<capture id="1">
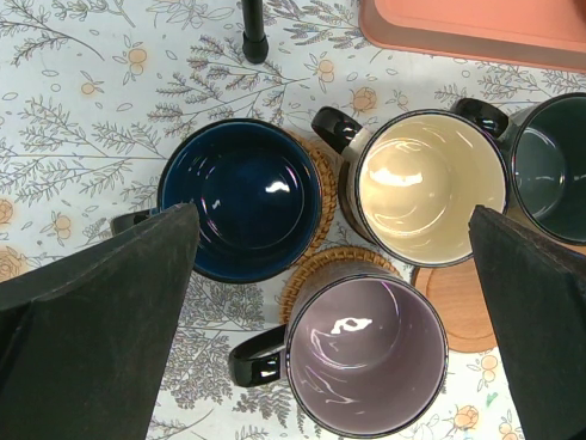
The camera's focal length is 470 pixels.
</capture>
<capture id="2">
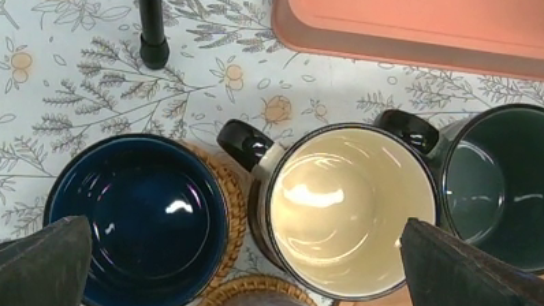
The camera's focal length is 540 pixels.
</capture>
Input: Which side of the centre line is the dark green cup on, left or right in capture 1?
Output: Right.
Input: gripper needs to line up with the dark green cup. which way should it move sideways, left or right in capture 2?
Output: Right.
